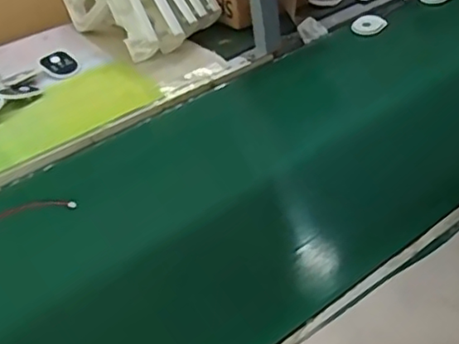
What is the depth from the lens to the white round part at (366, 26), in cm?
97.3
